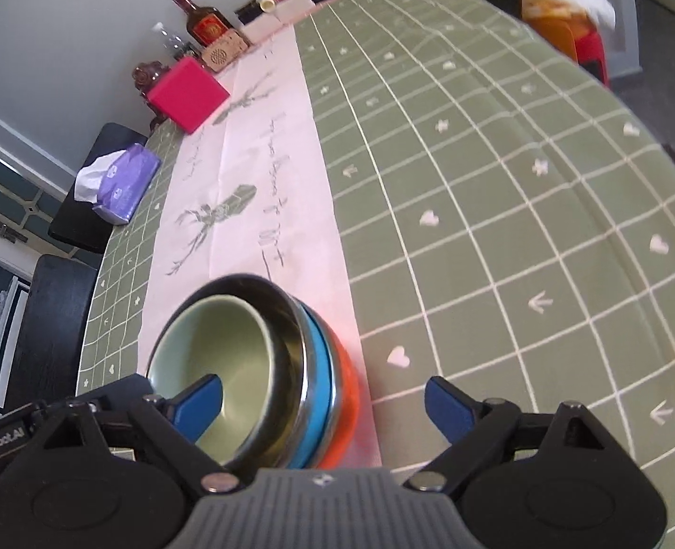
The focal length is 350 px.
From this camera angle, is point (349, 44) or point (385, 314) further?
point (349, 44)

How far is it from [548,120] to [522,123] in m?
0.02

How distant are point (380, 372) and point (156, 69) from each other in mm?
939

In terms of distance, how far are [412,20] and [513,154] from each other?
335 millimetres

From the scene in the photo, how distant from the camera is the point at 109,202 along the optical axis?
561 millimetres

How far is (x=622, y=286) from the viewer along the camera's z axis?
164 millimetres

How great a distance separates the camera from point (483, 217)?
0.773ft

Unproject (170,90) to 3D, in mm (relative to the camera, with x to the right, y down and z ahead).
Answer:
(-308, -352, 549)

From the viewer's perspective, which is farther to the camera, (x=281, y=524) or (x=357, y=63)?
(x=357, y=63)

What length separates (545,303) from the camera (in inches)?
7.43

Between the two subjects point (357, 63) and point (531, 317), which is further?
point (357, 63)

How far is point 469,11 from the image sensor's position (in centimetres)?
36.3

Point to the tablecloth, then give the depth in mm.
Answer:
[495,204], 235 mm

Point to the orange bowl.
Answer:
[347, 402]

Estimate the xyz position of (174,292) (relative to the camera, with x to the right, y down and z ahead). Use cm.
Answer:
(-19.5, 1.9, 39.4)

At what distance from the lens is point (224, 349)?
0.18m

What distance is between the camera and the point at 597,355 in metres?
0.16

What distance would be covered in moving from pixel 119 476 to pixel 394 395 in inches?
7.28

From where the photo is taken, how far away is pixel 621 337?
0.503ft
